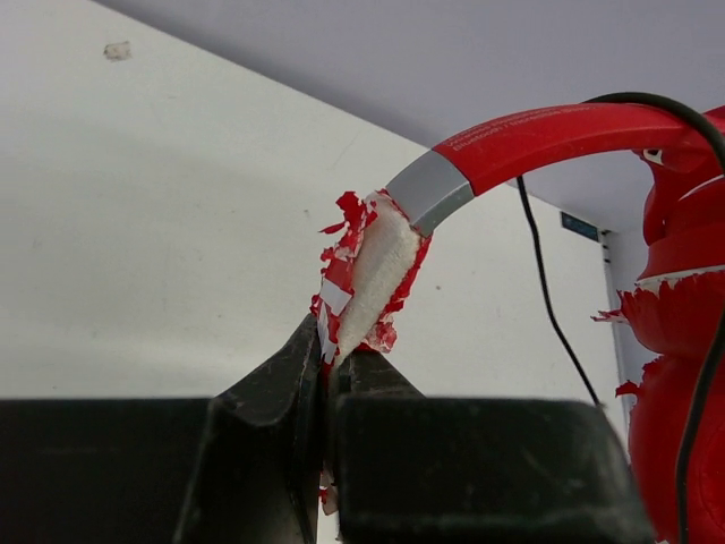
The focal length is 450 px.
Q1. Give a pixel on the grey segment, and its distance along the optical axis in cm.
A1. (428,190), 9.3 centimetres

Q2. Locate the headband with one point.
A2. (532,130)

